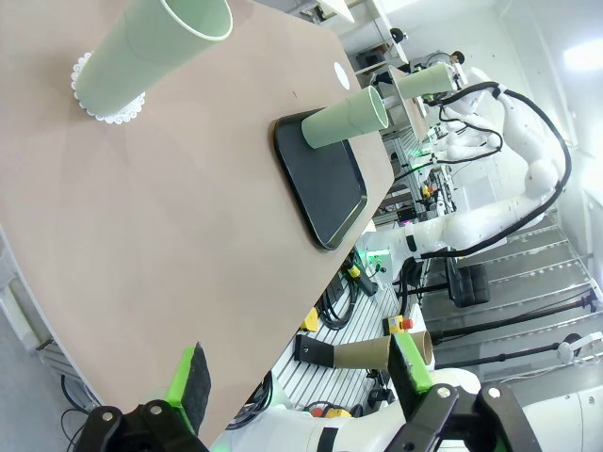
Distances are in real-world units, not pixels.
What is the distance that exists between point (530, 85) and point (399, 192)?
2.722 meters

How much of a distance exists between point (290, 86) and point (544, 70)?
408.6cm

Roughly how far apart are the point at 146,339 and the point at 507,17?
4959 millimetres

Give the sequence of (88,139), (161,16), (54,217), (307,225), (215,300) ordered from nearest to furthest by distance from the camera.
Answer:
1. (161,16)
2. (54,217)
3. (88,139)
4. (215,300)
5. (307,225)

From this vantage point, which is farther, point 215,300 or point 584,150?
point 584,150

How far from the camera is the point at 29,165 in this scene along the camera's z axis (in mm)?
227

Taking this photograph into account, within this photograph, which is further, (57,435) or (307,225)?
(57,435)

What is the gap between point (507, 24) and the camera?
3.324m

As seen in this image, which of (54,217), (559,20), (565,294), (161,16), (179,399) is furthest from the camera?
(565,294)

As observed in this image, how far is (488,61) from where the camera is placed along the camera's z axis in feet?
12.293

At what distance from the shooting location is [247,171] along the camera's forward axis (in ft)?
1.618

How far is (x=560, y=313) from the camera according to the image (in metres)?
2.993

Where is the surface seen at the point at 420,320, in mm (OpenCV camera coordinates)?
(511, 392, 1376)

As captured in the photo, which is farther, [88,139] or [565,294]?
[565,294]

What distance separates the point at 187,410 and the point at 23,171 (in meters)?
0.257

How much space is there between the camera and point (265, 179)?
1.722 feet

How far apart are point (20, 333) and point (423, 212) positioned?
8.552 feet

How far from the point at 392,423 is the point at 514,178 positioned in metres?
4.746

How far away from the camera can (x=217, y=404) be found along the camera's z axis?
34.5 cm

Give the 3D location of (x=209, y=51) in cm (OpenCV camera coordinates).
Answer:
(-14.4, -27.9, 47.3)

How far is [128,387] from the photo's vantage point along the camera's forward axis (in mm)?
264

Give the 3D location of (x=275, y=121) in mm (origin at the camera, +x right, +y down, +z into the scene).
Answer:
(-46, -194, 593)

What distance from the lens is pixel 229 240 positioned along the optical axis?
1.406 ft
